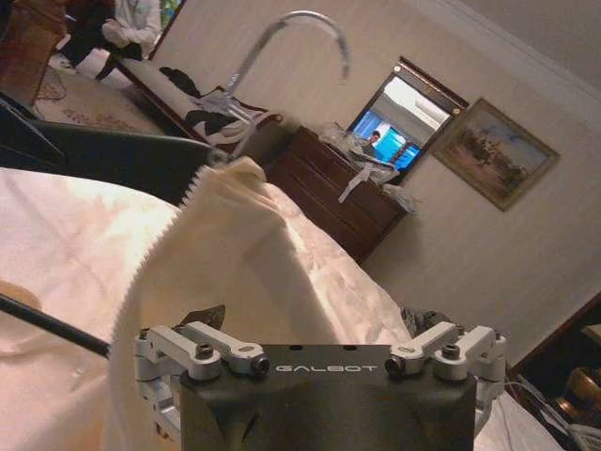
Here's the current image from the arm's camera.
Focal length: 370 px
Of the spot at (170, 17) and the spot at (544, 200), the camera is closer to the spot at (544, 200).
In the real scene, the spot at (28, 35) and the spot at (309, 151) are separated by 259 centimetres, point to point.
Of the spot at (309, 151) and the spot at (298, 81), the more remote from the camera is the spot at (298, 81).
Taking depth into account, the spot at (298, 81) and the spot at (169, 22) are 175 centimetres apart.
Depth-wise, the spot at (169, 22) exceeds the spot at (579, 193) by 114 centimetres.
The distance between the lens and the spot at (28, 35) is 71 centimetres.
